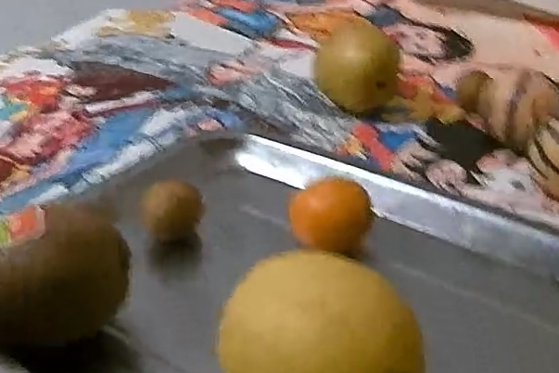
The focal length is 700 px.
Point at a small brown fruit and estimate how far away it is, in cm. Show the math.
Pixel: (169, 207)
Edges: (172, 180), (172, 242)
Size in the image = 242 - 180 = 62 px
True size ~ 2.7 cm
Depth = focal length * true size / size in the image = 700 * 2.7 / 62 = 30.5 cm
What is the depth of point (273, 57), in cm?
49.3
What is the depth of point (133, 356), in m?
0.248
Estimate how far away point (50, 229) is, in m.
0.222
